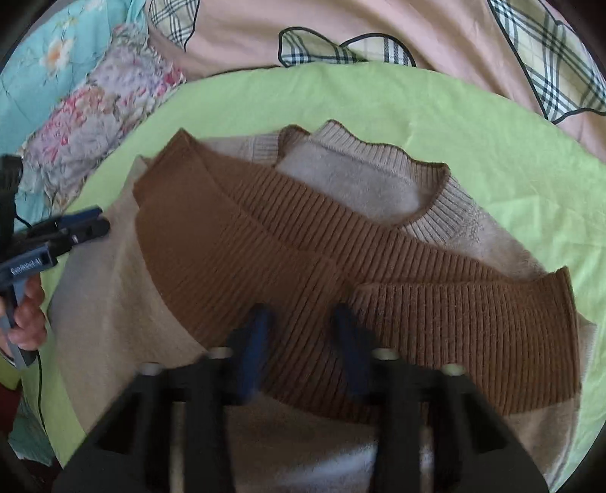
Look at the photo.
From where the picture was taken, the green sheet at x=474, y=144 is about fifteen centimetres away.
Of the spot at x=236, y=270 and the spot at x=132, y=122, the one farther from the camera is the spot at x=132, y=122.
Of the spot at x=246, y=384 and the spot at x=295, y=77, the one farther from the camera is the spot at x=295, y=77.
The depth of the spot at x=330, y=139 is fifteen centimetres.
